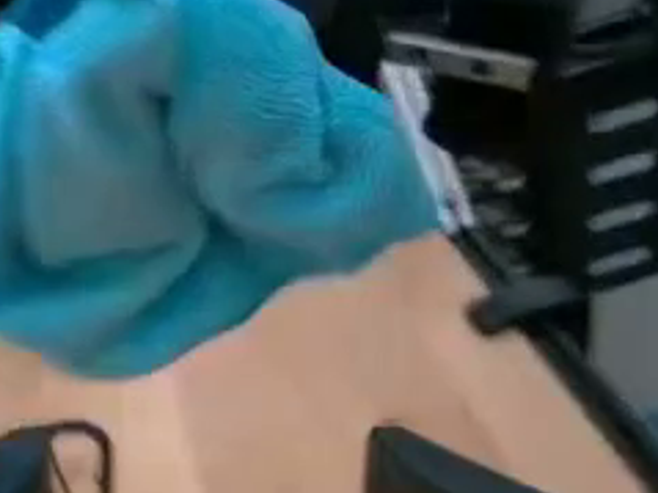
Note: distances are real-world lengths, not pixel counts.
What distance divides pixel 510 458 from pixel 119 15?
1.073ft

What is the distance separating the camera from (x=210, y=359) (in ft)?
1.77

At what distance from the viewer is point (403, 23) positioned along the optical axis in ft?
1.05

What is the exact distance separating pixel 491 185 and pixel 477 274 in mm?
172

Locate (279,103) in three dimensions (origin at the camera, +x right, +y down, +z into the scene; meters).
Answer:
(-0.011, -0.028, 0.184)

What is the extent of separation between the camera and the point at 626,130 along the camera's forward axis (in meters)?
0.72

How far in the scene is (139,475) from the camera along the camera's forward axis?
1.531 feet

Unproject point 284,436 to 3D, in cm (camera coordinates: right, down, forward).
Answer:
(-2.4, 10.1, 47.4)

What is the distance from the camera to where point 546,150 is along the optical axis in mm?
714

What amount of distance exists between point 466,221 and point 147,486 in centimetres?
26.9

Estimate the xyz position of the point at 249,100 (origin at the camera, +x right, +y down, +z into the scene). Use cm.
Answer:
(-1.7, -2.9, 18.2)

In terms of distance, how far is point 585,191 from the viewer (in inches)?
28.97

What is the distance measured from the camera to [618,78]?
702mm

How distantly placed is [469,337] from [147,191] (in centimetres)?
35.2

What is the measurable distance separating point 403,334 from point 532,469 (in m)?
0.12

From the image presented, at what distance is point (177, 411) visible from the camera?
50.5cm

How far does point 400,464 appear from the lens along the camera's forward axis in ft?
0.32

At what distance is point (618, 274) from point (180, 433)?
16.77 inches
